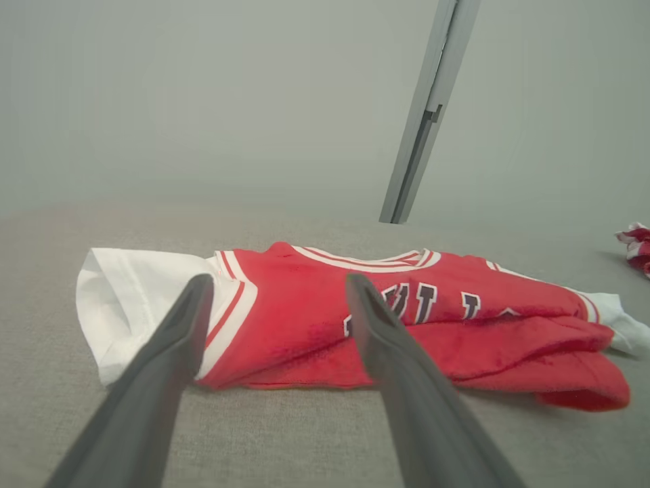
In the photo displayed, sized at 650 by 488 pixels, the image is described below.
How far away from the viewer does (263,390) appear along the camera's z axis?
7.76 inches

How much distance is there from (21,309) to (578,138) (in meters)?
0.954

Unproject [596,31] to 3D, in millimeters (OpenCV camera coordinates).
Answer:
(492, -385, 648)

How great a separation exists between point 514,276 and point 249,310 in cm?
21.1

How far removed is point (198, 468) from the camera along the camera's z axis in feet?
0.511

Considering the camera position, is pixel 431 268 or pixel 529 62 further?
pixel 529 62

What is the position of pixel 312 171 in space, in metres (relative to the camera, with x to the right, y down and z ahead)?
(-0.029, -0.154, 0.716)

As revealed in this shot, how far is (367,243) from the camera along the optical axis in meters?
0.396

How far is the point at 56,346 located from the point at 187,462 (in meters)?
0.124

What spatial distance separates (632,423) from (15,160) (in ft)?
3.258

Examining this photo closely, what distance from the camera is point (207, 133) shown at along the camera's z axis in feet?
2.142

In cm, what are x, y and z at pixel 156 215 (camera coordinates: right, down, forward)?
(-20.6, -3.5, 38.6)

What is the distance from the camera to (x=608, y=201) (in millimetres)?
826

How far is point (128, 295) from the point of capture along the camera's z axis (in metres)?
0.206

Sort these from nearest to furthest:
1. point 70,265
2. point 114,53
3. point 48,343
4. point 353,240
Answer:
1. point 48,343
2. point 70,265
3. point 353,240
4. point 114,53

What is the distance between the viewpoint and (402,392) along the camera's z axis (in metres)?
0.067

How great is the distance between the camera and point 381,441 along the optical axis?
0.186 meters

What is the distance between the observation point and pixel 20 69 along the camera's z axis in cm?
55.1

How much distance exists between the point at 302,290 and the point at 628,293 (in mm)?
383

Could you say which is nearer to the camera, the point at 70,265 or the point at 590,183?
the point at 70,265

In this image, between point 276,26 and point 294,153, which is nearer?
point 276,26

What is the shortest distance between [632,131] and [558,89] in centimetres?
20.8

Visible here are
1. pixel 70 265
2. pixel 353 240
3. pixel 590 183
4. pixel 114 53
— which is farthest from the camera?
pixel 590 183
